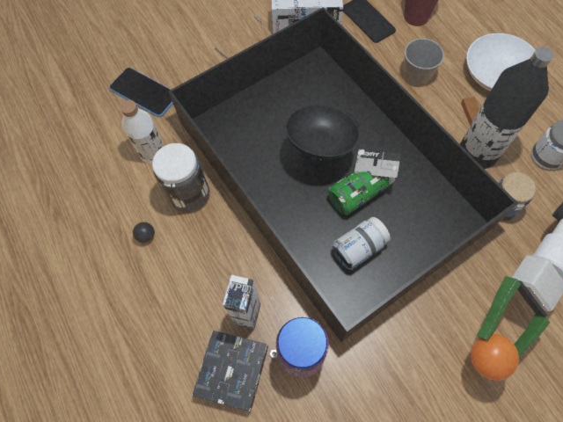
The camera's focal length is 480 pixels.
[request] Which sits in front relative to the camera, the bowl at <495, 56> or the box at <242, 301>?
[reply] The box
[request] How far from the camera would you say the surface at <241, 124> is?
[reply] 109.6 centimeters
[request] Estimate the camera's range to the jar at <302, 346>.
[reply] 76.0 centimeters
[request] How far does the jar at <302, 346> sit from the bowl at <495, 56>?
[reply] 85.7 centimeters
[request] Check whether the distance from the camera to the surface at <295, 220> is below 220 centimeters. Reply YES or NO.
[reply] YES
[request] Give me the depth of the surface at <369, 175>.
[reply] 95.8 centimeters
